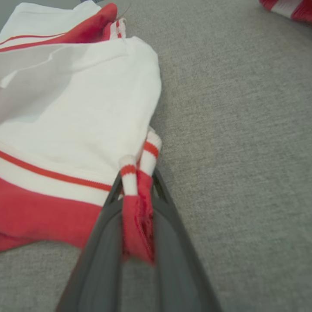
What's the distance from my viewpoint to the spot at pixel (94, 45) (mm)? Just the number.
150

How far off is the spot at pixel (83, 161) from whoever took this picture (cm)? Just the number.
11

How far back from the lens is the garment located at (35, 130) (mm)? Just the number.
125

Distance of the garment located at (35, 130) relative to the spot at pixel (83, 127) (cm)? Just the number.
3

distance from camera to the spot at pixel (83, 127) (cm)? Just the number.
12

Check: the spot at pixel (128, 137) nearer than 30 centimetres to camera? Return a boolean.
true

